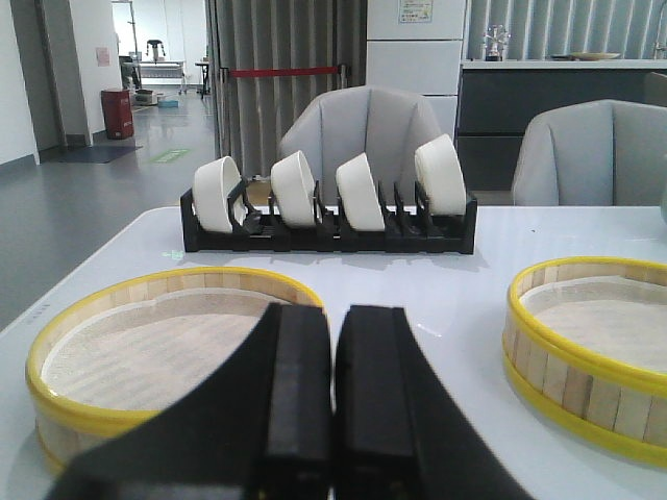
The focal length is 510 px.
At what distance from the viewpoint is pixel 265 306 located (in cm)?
49.6

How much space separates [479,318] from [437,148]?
267mm

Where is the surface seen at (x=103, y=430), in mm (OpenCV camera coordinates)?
(-140, 124, 312)

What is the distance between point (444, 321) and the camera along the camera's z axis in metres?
0.537

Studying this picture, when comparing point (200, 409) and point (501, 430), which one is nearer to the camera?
point (200, 409)

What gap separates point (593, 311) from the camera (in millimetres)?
492

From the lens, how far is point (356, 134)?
5.182 feet

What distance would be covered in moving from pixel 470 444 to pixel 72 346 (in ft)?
1.405

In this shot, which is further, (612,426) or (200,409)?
(612,426)

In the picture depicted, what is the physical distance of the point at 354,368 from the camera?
90 mm

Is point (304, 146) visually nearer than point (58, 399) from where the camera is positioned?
No

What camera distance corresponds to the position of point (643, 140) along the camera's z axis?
1.049 m

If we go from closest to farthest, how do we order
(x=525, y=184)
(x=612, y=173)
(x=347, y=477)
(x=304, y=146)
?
(x=347, y=477) → (x=525, y=184) → (x=612, y=173) → (x=304, y=146)

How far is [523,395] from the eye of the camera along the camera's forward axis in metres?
0.414

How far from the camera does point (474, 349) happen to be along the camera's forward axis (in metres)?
0.486

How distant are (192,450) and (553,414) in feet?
1.257

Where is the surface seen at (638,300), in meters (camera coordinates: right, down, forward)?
(0.301, 0.073, 0.511)

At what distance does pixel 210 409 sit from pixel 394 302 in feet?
1.678

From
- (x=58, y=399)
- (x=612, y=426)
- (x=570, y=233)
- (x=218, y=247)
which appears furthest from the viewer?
(x=570, y=233)

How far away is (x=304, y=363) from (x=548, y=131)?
1.099 m

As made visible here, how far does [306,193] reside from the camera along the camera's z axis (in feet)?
2.320

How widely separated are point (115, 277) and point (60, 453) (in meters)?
0.334

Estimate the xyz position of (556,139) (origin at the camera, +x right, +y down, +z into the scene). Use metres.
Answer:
(0.461, -0.183, 1.069)
